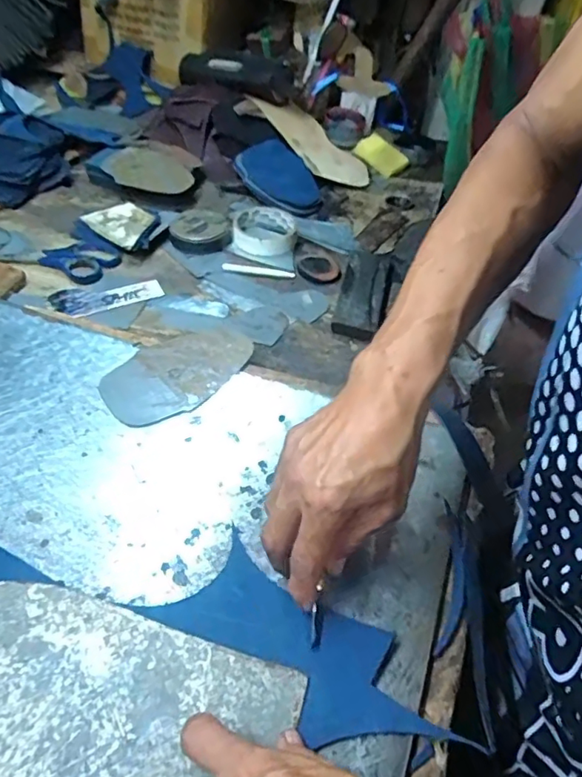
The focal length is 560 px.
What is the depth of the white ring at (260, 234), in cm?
74.5
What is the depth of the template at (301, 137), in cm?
94.0
